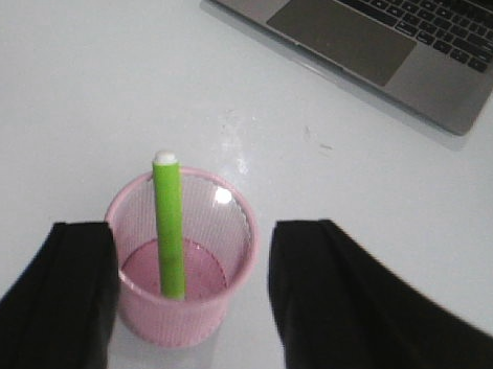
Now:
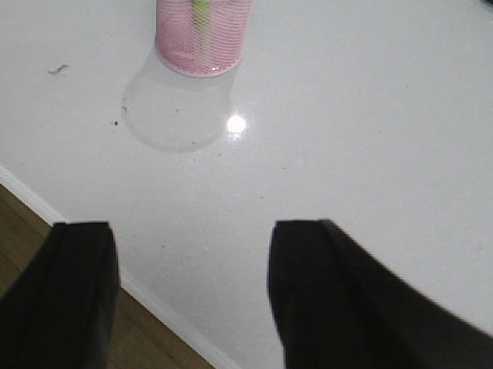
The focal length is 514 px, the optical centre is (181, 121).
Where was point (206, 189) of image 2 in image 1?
out of view
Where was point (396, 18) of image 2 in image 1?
[416, 246]
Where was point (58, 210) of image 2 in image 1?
out of view
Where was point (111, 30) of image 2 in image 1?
hidden
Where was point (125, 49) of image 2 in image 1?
hidden
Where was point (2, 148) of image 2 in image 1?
out of view
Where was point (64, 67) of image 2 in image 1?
out of view
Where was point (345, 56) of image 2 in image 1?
hidden
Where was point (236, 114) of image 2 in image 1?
out of view
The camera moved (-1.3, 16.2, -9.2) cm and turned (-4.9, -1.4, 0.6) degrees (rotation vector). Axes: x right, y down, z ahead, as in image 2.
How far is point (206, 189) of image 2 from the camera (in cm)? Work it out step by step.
Match in image 1: out of view, so can't triangulate
Estimated depth ≈ 39.2 cm
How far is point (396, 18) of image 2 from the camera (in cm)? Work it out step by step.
Match in image 1: (416, 246)
Lens distortion: small
With the camera's turn undone = (416, 246) rotated by (4.9, 1.4, -0.6) degrees = (428, 199)
Shift in y = 199 − 18 = 181 px
Pixels from centre = 199 − 121 = 78 px
Depth = (focal length × move down − pixels from centre × move ahead) / shift = (514 × 16.2 − 78 × (-9.2)) / 181 = (8326.8 − (-717.6)) / 181 = 9044.4 / 181 = 50.0 cm
